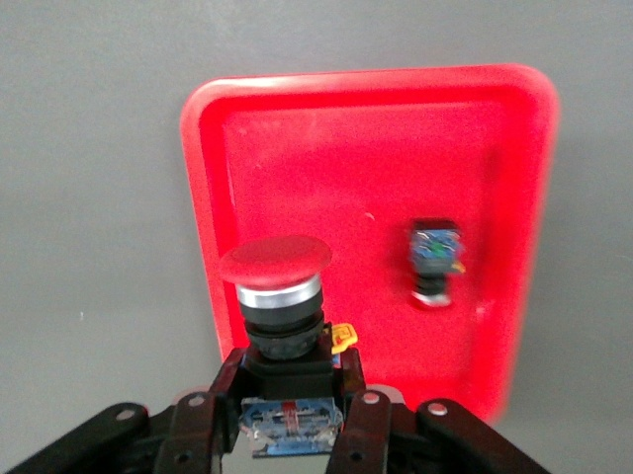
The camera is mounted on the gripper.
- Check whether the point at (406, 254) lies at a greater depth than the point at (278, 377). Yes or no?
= yes
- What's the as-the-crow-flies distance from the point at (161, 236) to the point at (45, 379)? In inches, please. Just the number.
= 9
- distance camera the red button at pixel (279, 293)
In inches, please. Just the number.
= 5
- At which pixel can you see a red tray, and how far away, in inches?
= (366, 149), 12 inches
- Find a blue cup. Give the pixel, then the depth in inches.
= not found
